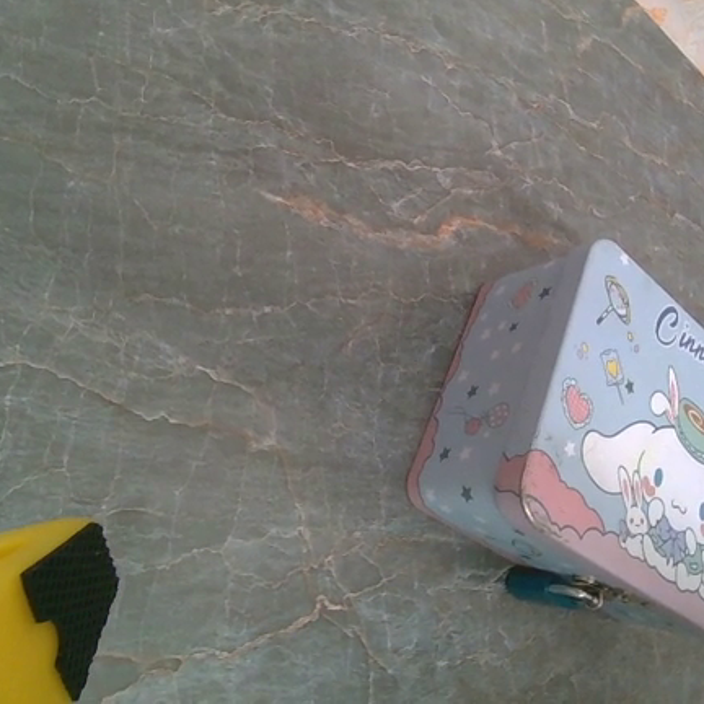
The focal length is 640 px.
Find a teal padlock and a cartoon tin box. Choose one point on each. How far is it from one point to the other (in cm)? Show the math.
Teal padlock: at (543, 587), depth: about 29.0 cm
Cartoon tin box: at (624, 427), depth: about 26.2 cm
Offset in the image plane: about 8.3 cm
Depth offset = 29.0 - 26.2 = 2.8 cm
Straight-line distance = sqrt(offset in the image plane^2 + depth offset^2) = sqrt(8.3^2 + 2.8^2) = 8.8 cm
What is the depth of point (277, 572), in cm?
24.3
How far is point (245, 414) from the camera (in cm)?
24.7
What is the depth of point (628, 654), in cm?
34.5
